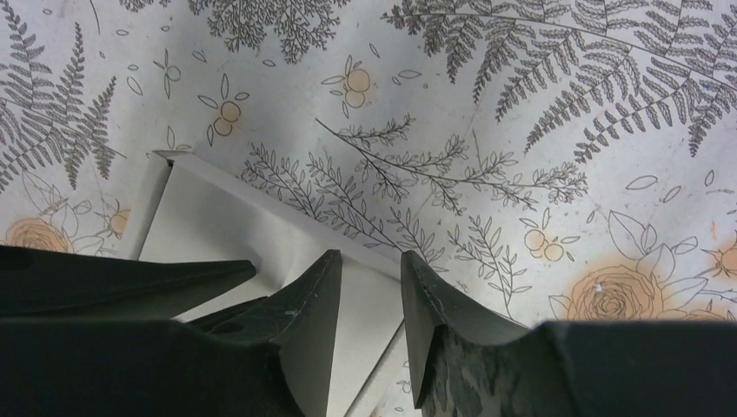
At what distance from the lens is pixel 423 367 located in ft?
0.276

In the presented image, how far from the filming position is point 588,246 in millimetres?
167

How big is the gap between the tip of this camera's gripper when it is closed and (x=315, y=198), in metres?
0.045

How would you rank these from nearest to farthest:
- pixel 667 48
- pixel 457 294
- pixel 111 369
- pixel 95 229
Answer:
pixel 111 369, pixel 457 294, pixel 667 48, pixel 95 229

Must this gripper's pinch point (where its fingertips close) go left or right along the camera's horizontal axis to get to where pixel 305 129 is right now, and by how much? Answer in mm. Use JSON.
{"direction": "left", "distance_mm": 29}

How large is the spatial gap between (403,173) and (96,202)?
0.514 ft

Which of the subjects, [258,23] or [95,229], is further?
[95,229]

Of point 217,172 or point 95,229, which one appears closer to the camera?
point 217,172

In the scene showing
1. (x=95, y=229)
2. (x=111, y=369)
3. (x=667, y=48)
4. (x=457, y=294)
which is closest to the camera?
(x=111, y=369)

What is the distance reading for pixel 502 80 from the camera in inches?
6.19

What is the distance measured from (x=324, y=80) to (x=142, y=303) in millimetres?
112

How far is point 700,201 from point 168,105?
0.241 metres

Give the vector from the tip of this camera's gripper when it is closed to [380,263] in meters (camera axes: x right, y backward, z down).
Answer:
(0.004, -0.021, 0.005)

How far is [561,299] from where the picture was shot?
173 millimetres

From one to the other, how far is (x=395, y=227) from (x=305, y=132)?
0.060 metres

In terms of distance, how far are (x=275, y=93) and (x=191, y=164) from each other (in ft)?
0.160

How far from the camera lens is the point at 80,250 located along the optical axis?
0.196 meters

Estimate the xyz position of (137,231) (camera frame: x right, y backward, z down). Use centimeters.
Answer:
(-10.6, -16.8, 0.8)

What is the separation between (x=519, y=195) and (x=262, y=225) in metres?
0.112

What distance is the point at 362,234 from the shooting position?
6.98 inches

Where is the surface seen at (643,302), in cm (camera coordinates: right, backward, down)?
(12.3, -16.9, 4.1)

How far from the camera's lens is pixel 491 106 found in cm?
16.0

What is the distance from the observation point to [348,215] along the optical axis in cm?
17.6

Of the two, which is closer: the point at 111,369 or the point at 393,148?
the point at 111,369

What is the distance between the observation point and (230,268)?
141 millimetres

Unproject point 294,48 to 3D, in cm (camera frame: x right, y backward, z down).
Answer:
(-3.4, -16.4, -7.2)

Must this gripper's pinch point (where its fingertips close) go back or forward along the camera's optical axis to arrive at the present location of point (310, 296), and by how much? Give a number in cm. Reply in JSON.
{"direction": "back", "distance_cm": 5.6}
